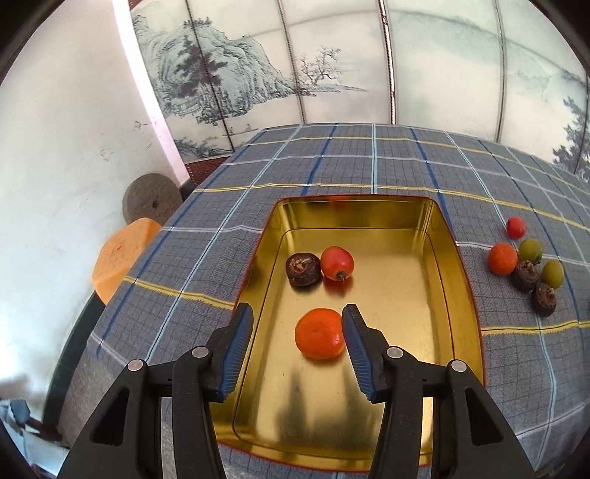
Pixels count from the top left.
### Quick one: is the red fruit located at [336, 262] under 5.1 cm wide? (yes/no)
yes

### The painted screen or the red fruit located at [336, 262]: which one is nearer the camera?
the red fruit

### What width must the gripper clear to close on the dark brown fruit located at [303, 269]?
3.3 cm

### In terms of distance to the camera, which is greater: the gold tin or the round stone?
the round stone

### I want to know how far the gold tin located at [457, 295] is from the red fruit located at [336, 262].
11.3 cm

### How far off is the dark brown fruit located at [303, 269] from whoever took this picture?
21.1 cm

